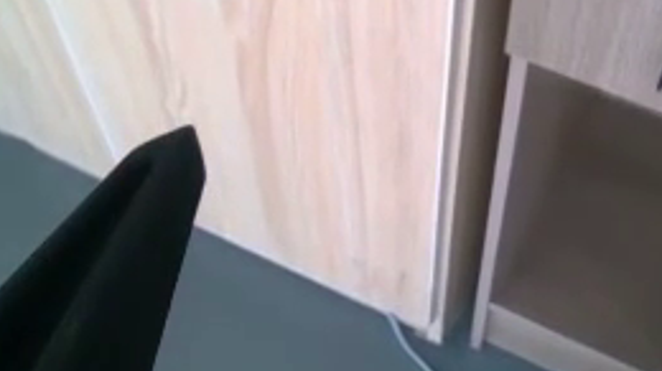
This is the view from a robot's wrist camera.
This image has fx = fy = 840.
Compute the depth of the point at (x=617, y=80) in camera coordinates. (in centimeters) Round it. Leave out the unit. 59
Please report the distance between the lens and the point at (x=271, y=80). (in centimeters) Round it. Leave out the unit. 84
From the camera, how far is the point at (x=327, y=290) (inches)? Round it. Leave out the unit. 48
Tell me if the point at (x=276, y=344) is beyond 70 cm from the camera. yes
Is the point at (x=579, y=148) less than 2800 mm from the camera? yes
